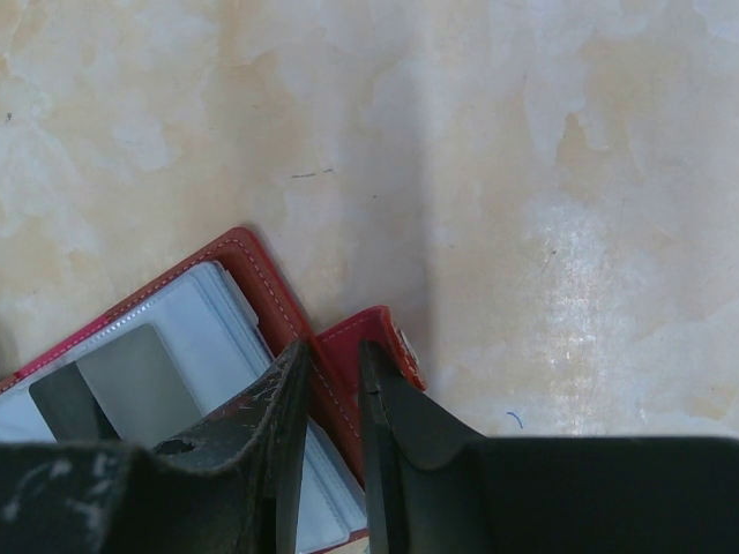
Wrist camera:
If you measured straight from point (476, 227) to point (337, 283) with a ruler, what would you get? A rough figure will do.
around 44mm

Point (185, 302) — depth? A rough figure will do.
around 150mm

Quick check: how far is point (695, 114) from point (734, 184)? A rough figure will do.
around 21mm

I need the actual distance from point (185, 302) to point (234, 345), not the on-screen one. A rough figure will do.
around 20mm

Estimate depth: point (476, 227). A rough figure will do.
around 144mm

